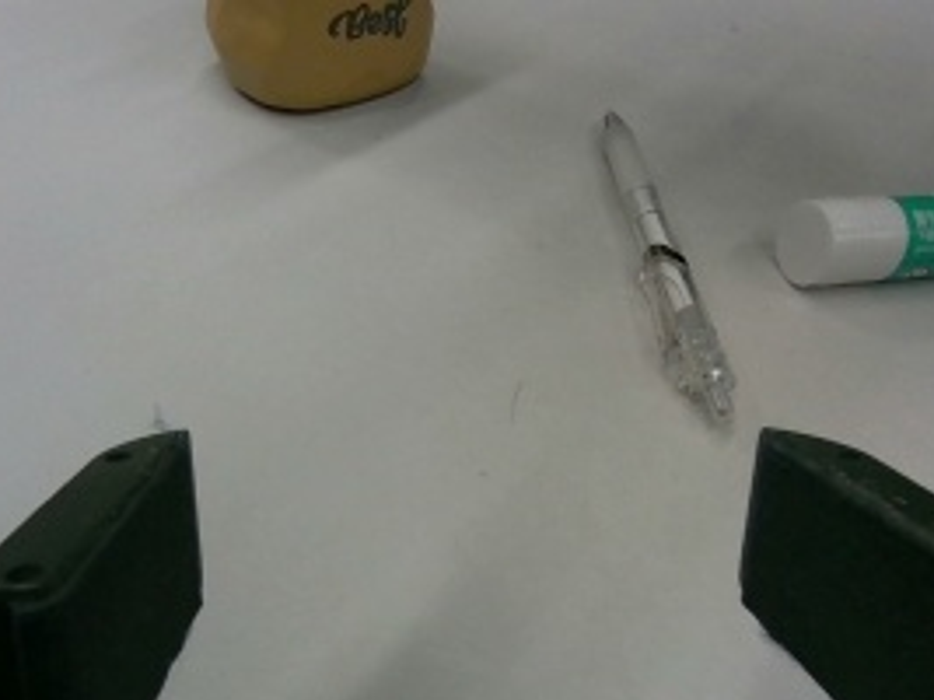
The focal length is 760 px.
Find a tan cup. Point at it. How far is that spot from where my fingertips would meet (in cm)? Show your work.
Where the fingertips would meet: pixel (477, 470), depth ~ 11.4 cm
Tan cup: pixel (316, 54), depth ~ 26.4 cm
Ahead = object depth - fingertip depth = 26.4 - 11.4 = 15.0 cm
Right of the fingertips ~ -4.3 cm
Down from the fingertips ~ -13.5 cm
Straight-line distance = sqrt(ahead**2 + right**2 + down**2) = sqrt(15.0**2 + (-4.3)**2 + (-13.5)**2) = 20.6 cm
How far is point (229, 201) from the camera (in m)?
0.25
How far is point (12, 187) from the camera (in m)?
0.24
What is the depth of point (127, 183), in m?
0.25
